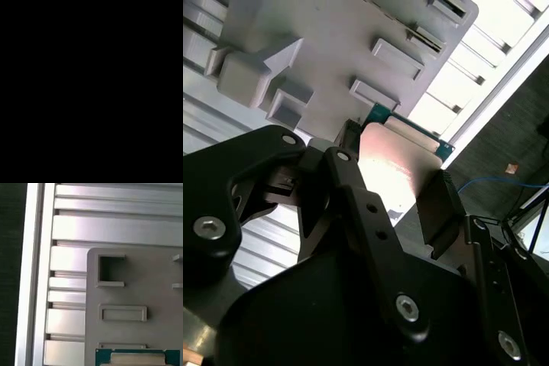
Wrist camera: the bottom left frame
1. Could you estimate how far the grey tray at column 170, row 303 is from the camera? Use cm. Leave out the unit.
35.4
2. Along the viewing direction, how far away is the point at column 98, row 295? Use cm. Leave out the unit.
36.4
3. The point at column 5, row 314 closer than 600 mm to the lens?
No.
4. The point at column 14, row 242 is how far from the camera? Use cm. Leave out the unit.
124.1
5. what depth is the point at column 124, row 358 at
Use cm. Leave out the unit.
15.3
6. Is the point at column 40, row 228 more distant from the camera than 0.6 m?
No.
